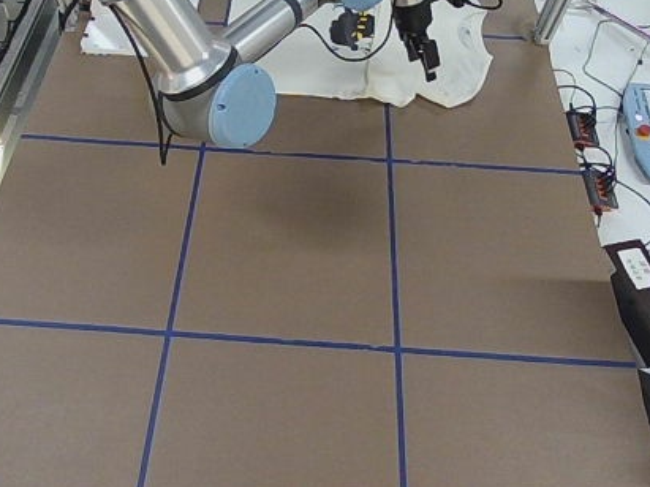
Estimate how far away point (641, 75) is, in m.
1.521
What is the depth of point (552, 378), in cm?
97.8
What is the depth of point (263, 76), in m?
0.793
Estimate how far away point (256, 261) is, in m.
1.101
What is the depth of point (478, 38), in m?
1.447
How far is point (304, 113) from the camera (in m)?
1.311
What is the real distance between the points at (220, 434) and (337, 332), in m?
0.255
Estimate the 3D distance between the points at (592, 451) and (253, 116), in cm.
74.2
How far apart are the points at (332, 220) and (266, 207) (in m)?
0.134
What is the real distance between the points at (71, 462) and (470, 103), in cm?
105.4
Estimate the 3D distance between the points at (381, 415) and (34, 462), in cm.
54.9
